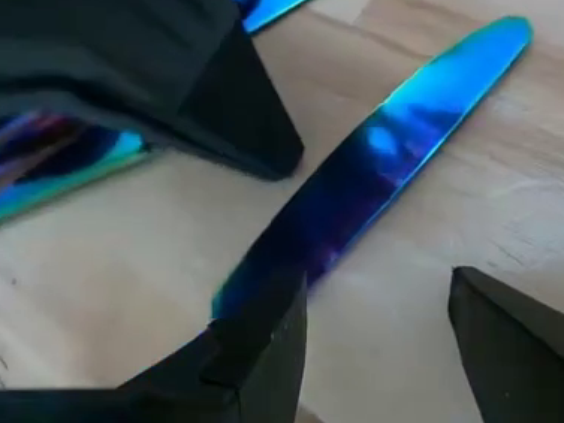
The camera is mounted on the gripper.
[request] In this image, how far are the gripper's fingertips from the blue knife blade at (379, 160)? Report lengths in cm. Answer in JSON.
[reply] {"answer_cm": 3.2}
